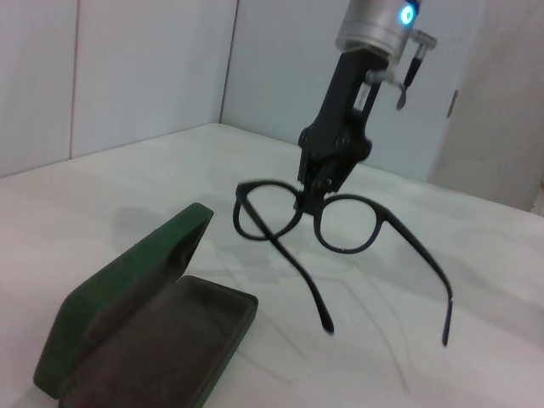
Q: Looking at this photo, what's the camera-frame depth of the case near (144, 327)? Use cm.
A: 34.1
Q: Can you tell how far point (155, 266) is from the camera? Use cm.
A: 29.7
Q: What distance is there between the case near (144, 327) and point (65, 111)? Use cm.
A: 33.1
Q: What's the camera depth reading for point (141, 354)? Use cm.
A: 31.9
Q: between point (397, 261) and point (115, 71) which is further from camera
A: point (115, 71)
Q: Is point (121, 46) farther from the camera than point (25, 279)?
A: yep
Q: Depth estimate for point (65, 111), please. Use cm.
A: 57.7
